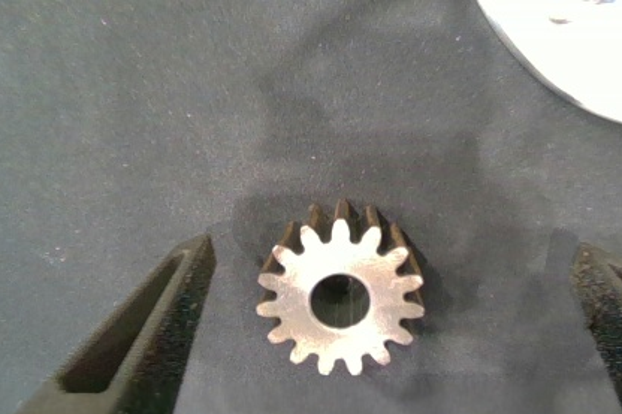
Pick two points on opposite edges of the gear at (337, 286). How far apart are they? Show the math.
Real size ≈ 3.8 cm
Opposite edges: (271, 257), (410, 319)
Size in the image = sqrt((410 - 271)^2 + (319 - 257)^2) = 152 px
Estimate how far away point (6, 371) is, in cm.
15.5
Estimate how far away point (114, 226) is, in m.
0.14
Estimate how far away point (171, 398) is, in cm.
9.8
